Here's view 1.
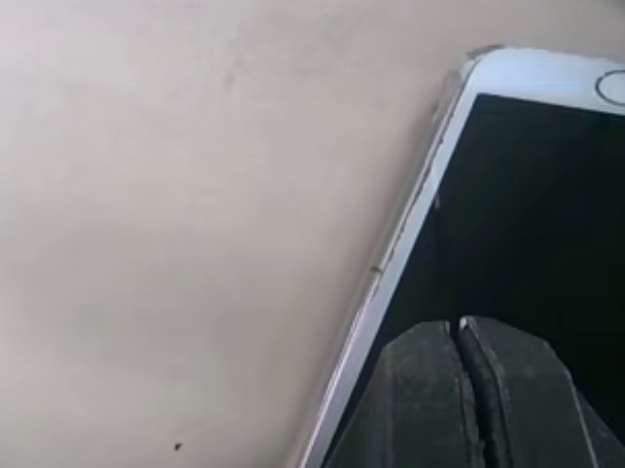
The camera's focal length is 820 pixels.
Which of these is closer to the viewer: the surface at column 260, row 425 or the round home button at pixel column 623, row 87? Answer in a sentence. Of the surface at column 260, row 425 and the round home button at pixel column 623, row 87, the shallower in depth is the surface at column 260, row 425.
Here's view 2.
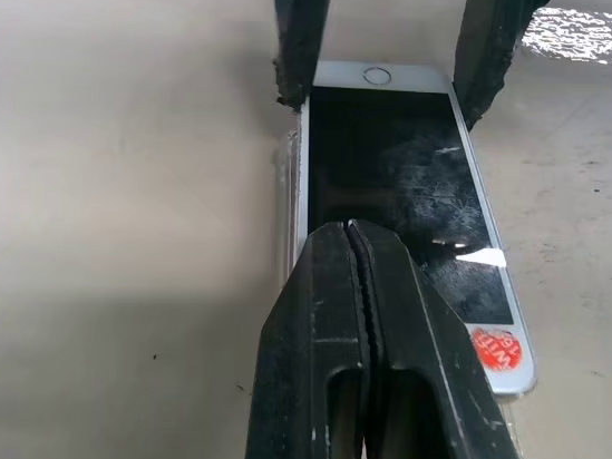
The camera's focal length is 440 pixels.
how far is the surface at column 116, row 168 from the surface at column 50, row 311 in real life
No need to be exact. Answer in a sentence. The real-world distance between the surface at column 50, row 311 and the surface at column 116, row 168 is approximately 5 cm.
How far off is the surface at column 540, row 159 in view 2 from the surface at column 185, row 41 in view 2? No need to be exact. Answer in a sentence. A straight line from the surface at column 185, row 41 in view 2 to the surface at column 540, row 159 in view 2 would be 15 cm long.
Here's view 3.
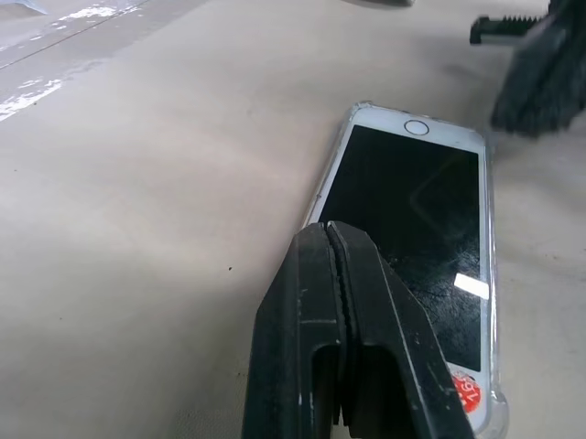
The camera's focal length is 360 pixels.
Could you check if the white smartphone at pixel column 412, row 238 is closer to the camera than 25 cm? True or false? true
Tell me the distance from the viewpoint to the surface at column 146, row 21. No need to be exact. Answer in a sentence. The range from the camera to the surface at column 146, row 21 is 21 cm.
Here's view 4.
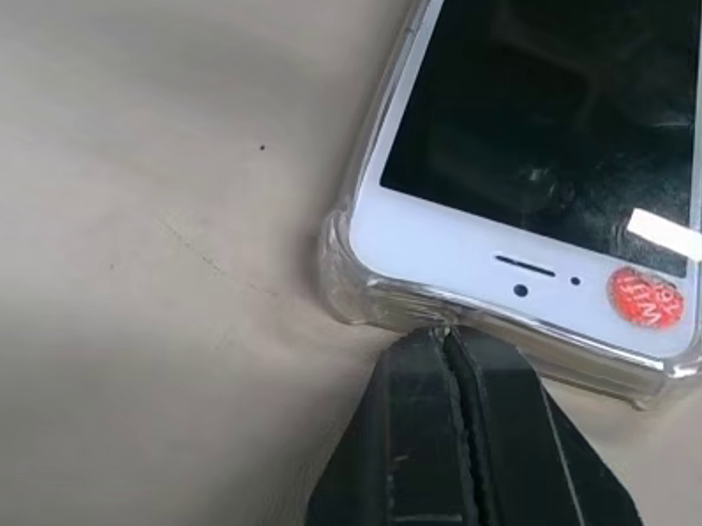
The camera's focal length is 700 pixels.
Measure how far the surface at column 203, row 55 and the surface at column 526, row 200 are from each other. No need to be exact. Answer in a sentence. The Euclidean distance from the surface at column 203, row 55 to the surface at column 526, row 200 measures 6 cm.
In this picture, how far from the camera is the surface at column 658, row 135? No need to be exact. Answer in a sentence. The surface at column 658, row 135 lies at roughly 12 cm from the camera.
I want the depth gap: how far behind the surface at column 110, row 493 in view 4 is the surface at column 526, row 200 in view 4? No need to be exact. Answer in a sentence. The distance from the camera to the surface at column 526, row 200 in view 4 exceeds that to the surface at column 110, row 493 in view 4 by 2 cm.
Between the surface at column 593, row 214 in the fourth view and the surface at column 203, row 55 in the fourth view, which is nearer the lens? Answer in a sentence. Of the surface at column 203, row 55 in the fourth view and the surface at column 593, row 214 in the fourth view, the camera is closer to the surface at column 593, row 214 in the fourth view.
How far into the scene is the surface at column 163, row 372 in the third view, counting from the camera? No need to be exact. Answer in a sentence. The depth of the surface at column 163, row 372 in the third view is 9 cm.
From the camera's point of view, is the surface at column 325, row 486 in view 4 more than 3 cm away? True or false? true
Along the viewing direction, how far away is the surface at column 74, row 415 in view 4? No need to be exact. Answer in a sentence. From where the picture was taken, the surface at column 74, row 415 in view 4 is about 9 cm away.
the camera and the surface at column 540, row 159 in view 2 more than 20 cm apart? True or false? false
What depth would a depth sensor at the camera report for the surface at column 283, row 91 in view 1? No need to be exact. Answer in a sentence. The distance from the camera to the surface at column 283, row 91 in view 1 is 16 cm.
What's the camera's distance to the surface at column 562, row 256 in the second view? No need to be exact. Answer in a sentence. The surface at column 562, row 256 in the second view is at a depth of 13 cm.
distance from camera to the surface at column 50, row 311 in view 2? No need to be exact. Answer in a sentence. The range from the camera to the surface at column 50, row 311 in view 2 is 12 cm.
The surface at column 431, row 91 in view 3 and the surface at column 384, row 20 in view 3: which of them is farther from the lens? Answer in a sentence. Comparing the surface at column 384, row 20 in view 3 and the surface at column 431, row 91 in view 3, the more distant object is the surface at column 384, row 20 in view 3.
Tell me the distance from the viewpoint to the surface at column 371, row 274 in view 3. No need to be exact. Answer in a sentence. From where the picture was taken, the surface at column 371, row 274 in view 3 is about 7 cm away.
